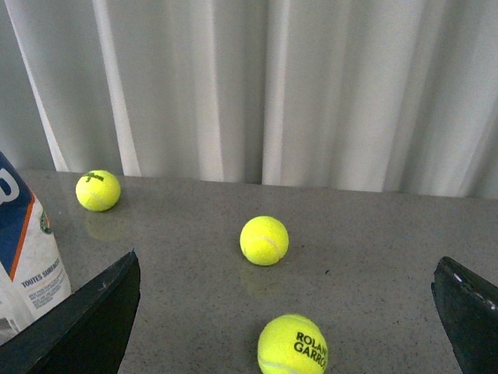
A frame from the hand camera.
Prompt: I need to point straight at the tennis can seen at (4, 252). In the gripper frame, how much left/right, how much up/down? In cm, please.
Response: 19.7 cm to the left; 10.7 cm down

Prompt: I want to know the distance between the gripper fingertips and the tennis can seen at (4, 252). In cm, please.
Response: about 25.8 cm

